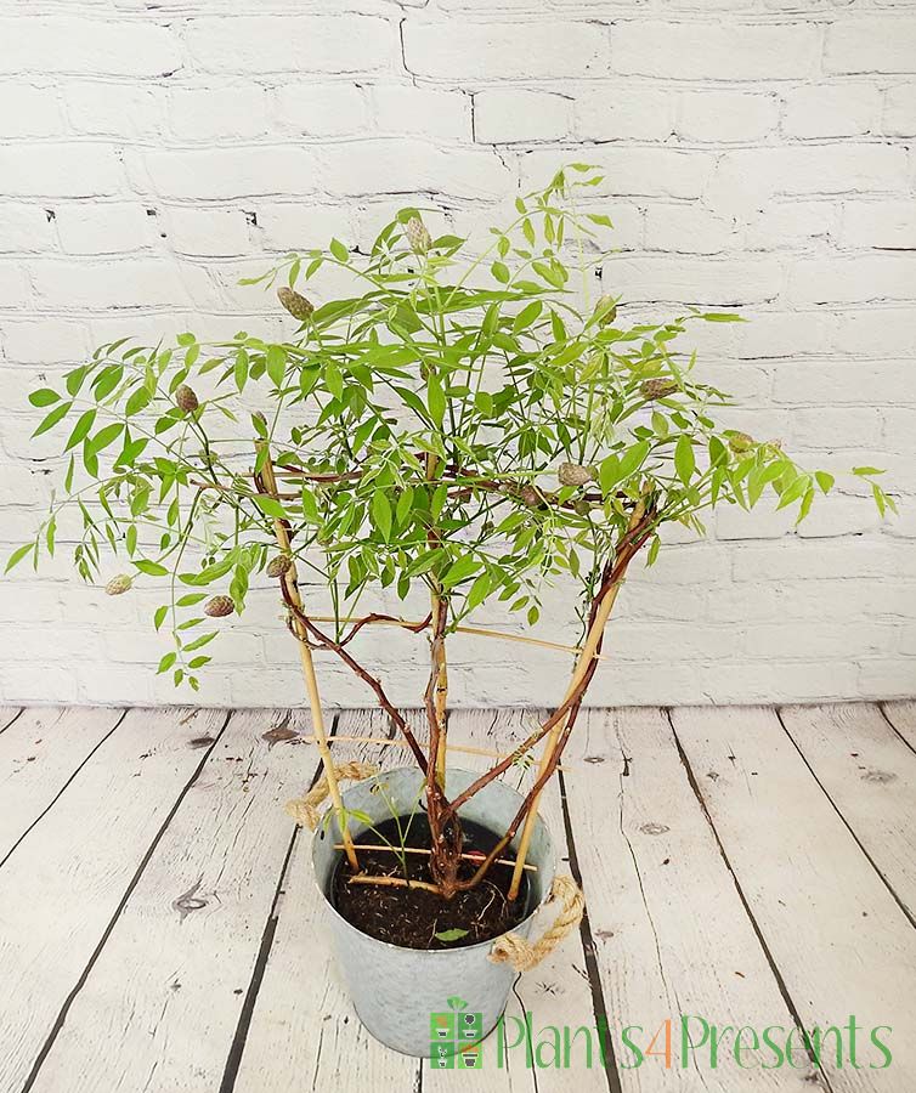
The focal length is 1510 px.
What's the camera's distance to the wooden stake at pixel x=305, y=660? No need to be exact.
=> Roughly 1.31 m from the viewpoint.
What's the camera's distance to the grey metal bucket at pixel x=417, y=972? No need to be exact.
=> Roughly 1.26 m from the viewpoint.
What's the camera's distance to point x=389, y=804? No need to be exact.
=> Roughly 1.39 m from the viewpoint.
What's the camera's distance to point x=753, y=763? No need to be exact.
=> Roughly 1.77 m from the viewpoint.
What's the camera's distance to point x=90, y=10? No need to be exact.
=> Roughly 1.64 m from the viewpoint.
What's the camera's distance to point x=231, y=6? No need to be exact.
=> Roughly 1.64 m from the viewpoint.
